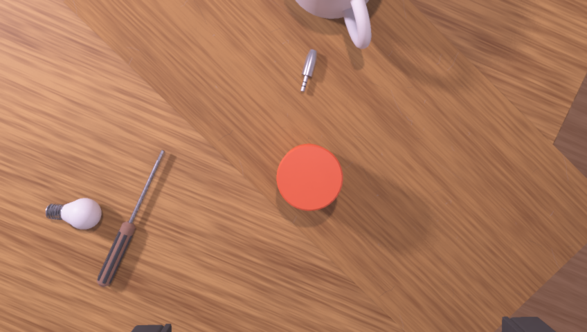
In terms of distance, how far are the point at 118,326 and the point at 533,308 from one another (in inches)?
41.59

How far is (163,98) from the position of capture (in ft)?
1.255

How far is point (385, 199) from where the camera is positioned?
1.259 feet

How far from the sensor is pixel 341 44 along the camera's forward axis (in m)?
0.375

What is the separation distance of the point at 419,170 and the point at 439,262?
0.277 feet

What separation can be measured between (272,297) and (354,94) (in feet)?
0.641

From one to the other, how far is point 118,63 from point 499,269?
383 mm

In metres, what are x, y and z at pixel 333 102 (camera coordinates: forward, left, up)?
(0.379, -0.035, 0.055)

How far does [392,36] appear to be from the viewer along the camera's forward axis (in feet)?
1.227

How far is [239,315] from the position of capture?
15.54 inches

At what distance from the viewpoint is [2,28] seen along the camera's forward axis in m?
0.381

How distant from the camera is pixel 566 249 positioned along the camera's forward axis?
0.384 metres

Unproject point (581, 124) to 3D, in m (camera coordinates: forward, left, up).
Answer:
(1.062, -0.705, 0.101)

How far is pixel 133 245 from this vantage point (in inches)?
15.43
